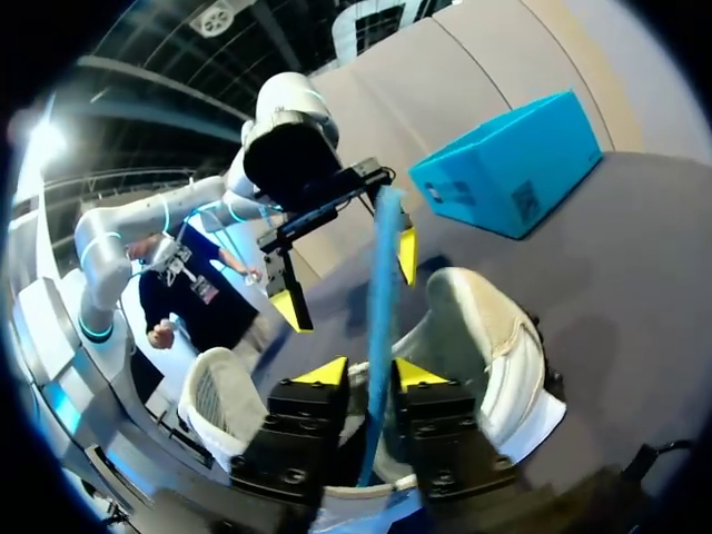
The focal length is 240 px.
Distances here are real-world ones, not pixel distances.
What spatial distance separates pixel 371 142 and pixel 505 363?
170.4 cm

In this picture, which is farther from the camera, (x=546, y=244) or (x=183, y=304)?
(x=183, y=304)

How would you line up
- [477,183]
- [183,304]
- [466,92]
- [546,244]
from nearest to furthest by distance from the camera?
[546,244] < [477,183] < [183,304] < [466,92]

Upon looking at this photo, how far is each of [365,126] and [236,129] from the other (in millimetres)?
4963

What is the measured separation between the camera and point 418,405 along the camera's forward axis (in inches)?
2.71

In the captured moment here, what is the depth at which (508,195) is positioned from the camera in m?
0.253

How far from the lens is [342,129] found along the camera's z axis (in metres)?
1.412

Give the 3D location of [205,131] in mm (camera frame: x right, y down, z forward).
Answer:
(-3857, -3280, 3637)

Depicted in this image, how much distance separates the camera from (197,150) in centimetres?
399.5

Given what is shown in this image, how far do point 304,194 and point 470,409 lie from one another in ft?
0.640

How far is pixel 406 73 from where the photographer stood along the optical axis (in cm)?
128.0

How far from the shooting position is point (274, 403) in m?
0.071

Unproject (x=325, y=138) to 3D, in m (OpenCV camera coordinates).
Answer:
(-0.036, -0.104, 0.156)

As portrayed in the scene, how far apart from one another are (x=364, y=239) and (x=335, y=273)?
3.040ft

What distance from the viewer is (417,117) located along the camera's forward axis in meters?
1.458

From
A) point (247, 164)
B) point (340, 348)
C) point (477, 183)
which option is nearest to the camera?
point (247, 164)

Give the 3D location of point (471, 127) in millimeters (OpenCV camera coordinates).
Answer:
(751, -1108, 1409)

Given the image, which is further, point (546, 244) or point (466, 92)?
point (466, 92)

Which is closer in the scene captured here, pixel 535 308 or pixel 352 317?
pixel 535 308

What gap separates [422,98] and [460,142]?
4.131 feet

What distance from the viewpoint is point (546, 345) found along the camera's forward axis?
144 mm

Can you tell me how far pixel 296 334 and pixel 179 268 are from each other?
0.650 metres

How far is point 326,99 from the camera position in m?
1.324
